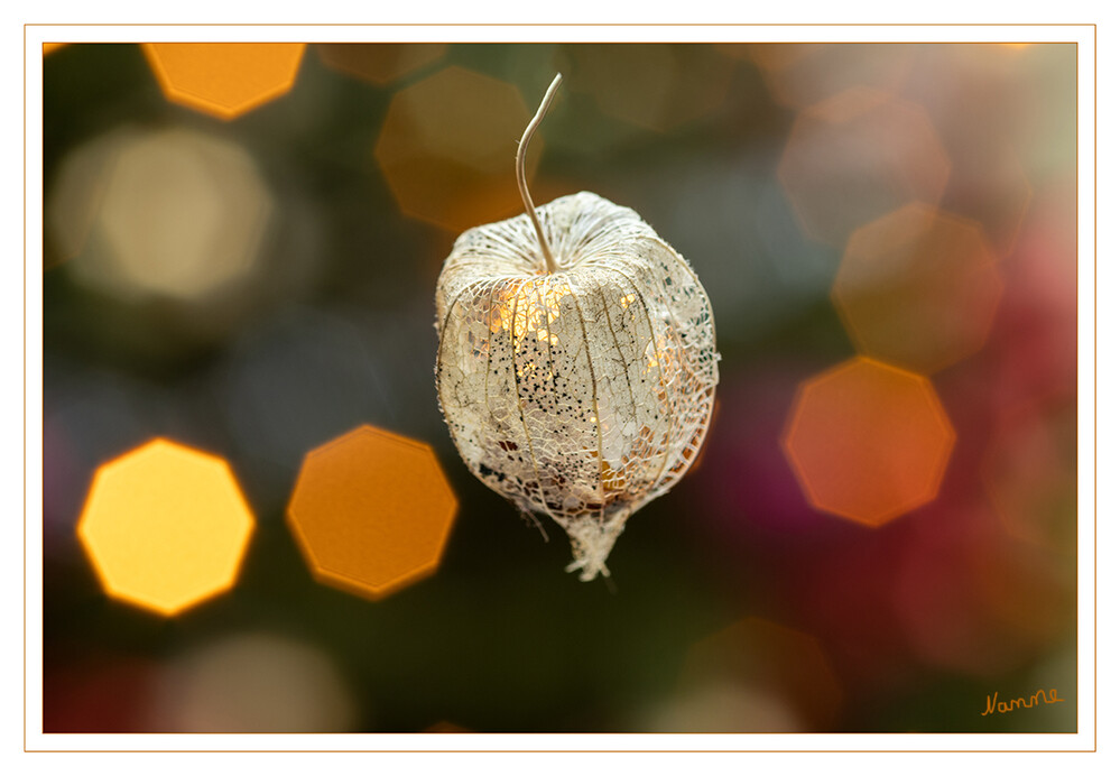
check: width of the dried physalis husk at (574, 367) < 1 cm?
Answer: No.
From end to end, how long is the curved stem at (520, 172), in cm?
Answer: Approximately 2.4 cm.
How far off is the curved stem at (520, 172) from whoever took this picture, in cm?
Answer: Approximately 10.8 cm.
